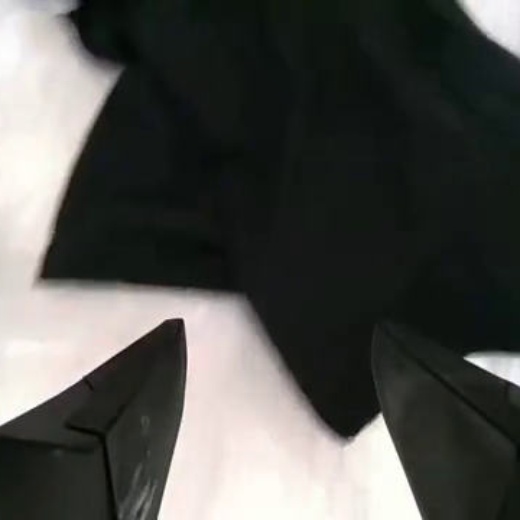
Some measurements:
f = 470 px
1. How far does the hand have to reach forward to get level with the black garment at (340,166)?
12.8 cm
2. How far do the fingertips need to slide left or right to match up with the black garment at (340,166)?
right: 3.9 cm
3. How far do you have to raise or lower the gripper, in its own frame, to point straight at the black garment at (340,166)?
up: 2.0 cm
